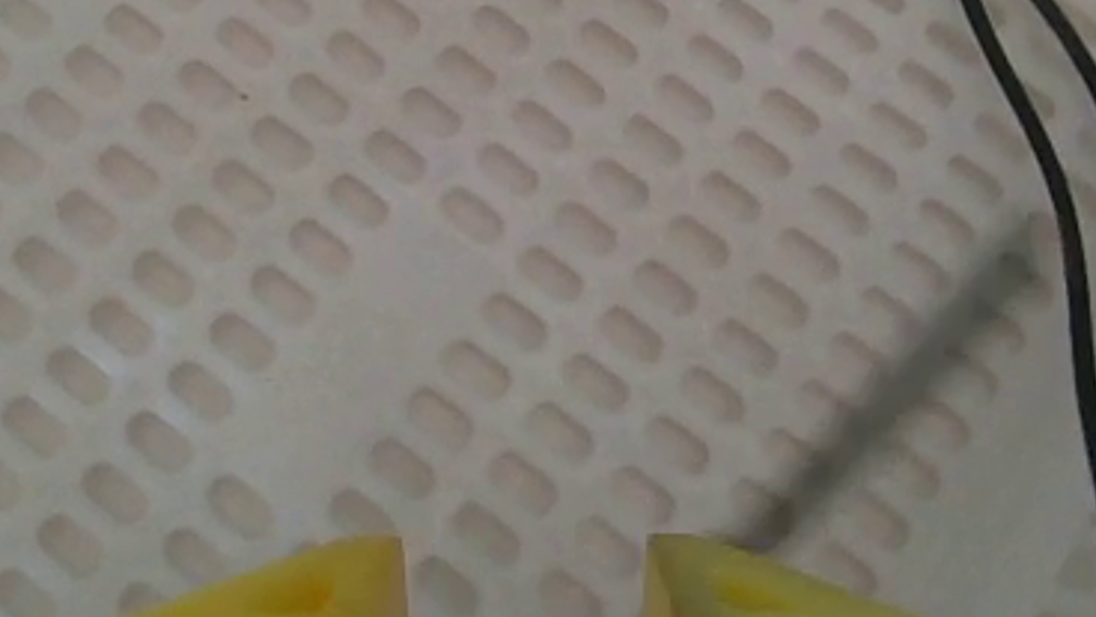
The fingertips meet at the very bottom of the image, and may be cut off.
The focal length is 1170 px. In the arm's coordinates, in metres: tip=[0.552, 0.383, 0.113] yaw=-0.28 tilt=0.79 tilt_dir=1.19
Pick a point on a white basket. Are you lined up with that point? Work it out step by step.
White basket: pixel (233, 55)
Spot straight below the gripper: (463, 577)
Error right in the picture ≈ -0.040 m
Error up in the picture ≈ 0.081 m
Picture right, in the arm's axes = (cos(yaw), sin(yaw)) = (cos(-0.28), sin(-0.28)) = (0.961, -0.276)
Picture up, in the arm's axes = (-sin(yaw), cos(yaw)) = (0.276, 0.961)
Move = error right * picture right + error up * picture up = -0.040 * (0.961, -0.276) + 0.081 * (0.276, 0.961) = (-0.016, 0.089) m
Target = tip + move = (0.552, 0.383) + (-0.016, 0.089) = (0.536, 0.472) m
Length of the move = sqrt((-0.016)^2 + 0.089^2) = 0.090 m
Lined up (within 0.02 m)? 0.090 >= 0.02, so no
